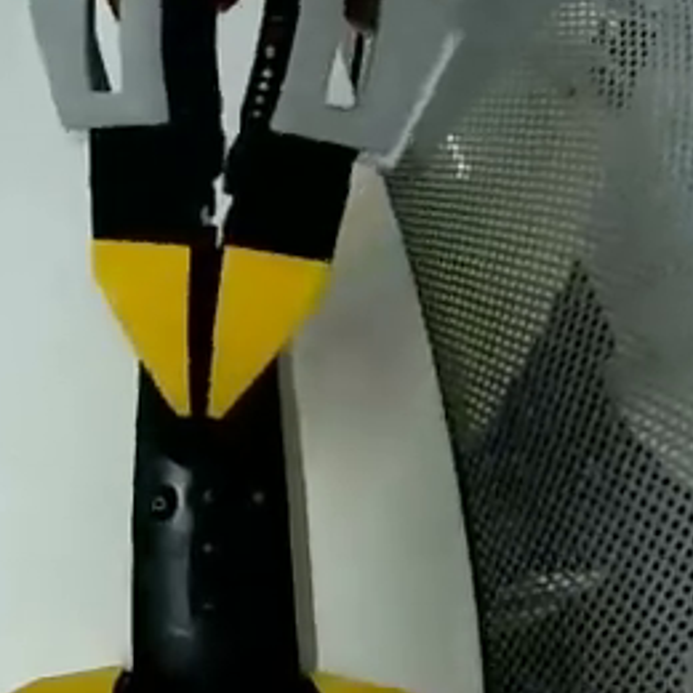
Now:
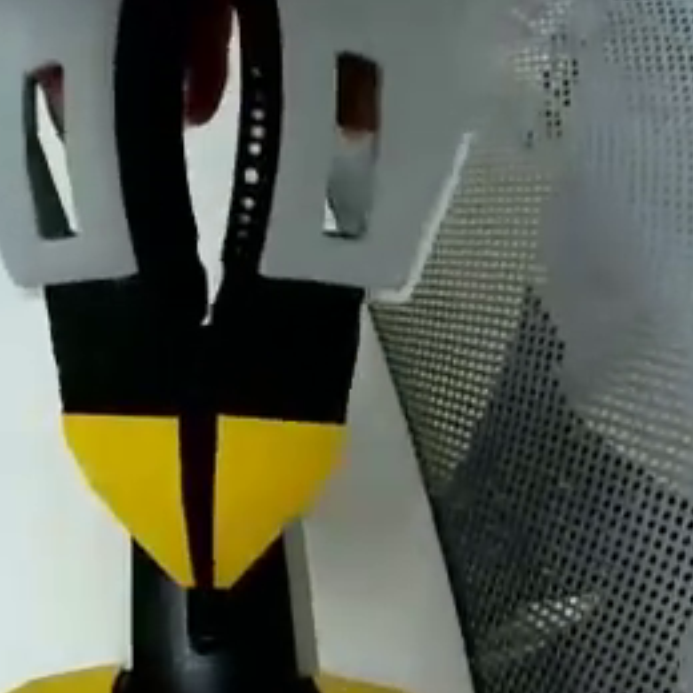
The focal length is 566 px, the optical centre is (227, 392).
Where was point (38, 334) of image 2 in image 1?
[64, 278]
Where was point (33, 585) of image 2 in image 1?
[48, 543]
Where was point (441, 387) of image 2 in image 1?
[477, 359]
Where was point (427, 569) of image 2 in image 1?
[447, 552]
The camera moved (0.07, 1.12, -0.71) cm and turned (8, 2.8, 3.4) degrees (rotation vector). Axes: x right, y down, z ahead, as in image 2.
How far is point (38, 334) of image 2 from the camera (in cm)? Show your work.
Match in image 1: (64, 278)
Lens distortion: too large to triangulate
Depth ≈ 19.7 cm
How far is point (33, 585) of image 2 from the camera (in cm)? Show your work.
Match in image 1: (48, 543)
Lens distortion: too large to triangulate
Depth ≈ 14.6 cm
